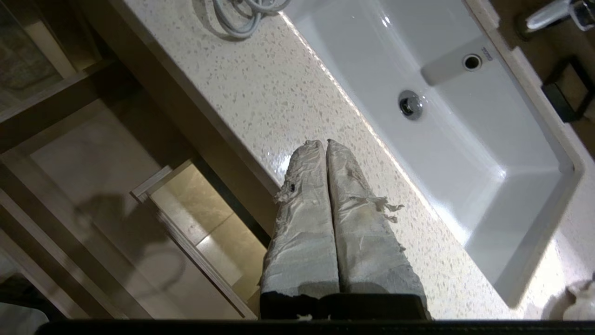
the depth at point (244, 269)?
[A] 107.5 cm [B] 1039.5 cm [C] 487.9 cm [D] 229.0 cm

[A] 107.5 cm

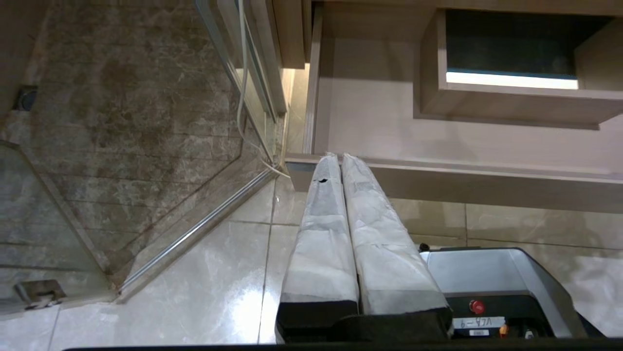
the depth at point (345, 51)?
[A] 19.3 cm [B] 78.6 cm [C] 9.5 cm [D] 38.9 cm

[B] 78.6 cm

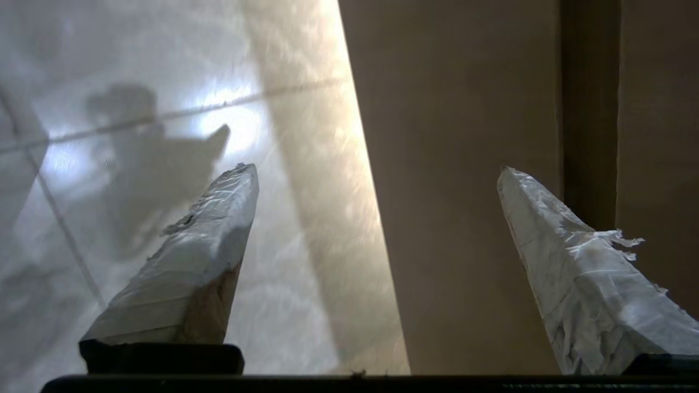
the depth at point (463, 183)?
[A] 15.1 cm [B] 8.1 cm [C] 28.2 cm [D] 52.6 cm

[C] 28.2 cm

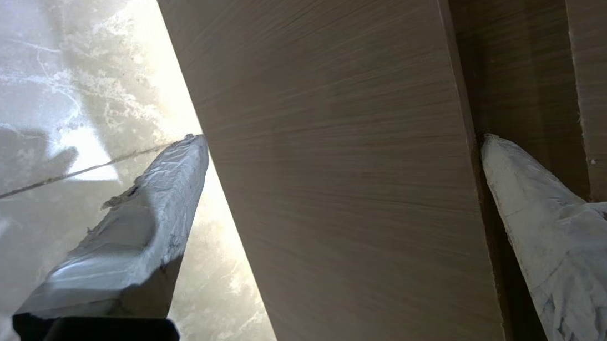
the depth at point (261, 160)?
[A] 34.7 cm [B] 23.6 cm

[B] 23.6 cm

